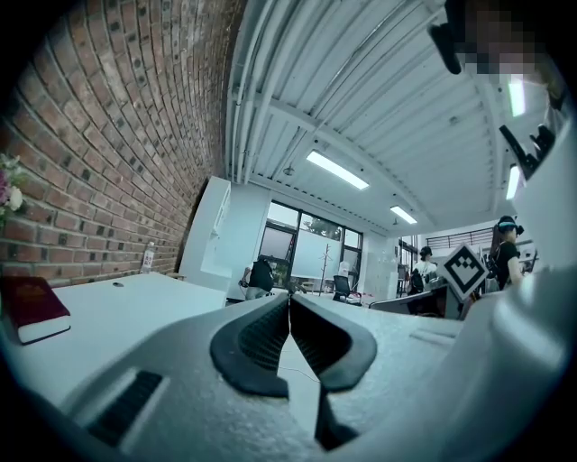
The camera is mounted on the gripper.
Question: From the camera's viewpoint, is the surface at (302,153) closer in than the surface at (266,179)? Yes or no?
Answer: Yes.

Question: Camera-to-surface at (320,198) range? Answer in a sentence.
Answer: Relative to the camera, the surface at (320,198) sits at a depth of 374 cm.

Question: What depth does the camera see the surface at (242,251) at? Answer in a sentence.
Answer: Looking through the camera, the surface at (242,251) is about 284 cm away.

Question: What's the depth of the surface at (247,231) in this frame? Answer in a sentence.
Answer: The distance between the camera and the surface at (247,231) comes out to 297 cm.

